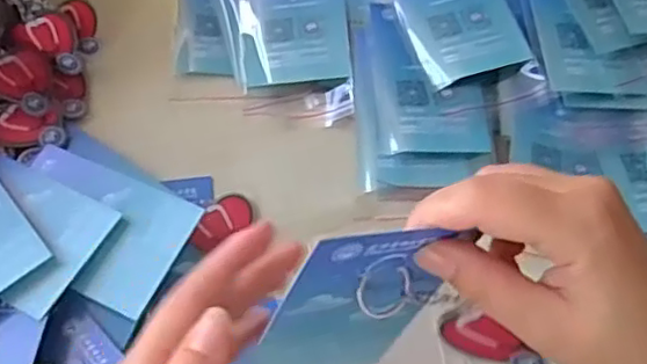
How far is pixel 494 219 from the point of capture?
25.3cm

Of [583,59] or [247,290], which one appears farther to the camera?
[583,59]

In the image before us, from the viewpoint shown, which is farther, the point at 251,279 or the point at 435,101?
the point at 435,101

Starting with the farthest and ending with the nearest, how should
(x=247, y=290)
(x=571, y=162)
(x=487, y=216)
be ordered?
(x=571, y=162) > (x=247, y=290) > (x=487, y=216)

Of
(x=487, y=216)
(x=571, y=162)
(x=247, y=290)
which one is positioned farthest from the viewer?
(x=571, y=162)

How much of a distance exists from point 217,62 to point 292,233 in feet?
0.53

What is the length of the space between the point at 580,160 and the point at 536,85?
64mm

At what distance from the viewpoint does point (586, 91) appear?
0.50 meters

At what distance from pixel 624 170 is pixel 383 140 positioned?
0.573ft

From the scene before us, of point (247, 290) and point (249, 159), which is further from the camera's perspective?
point (249, 159)

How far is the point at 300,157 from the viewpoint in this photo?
1.692 feet

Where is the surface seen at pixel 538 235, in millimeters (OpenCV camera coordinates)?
(77, 19, 250)

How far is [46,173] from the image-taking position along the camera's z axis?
48.5 cm

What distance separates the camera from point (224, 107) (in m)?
0.54

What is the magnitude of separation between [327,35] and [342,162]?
0.360 feet

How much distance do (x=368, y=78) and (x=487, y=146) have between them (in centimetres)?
10.3

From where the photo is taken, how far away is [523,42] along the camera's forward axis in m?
0.52

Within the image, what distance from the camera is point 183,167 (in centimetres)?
51.0

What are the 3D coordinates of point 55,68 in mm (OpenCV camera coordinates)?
(-205, -87, 539)

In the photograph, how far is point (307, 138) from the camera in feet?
1.71

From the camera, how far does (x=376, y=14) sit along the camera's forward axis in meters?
0.55

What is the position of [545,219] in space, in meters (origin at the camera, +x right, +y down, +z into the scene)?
(0.080, 0.013, 0.249)

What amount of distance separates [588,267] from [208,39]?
401 mm
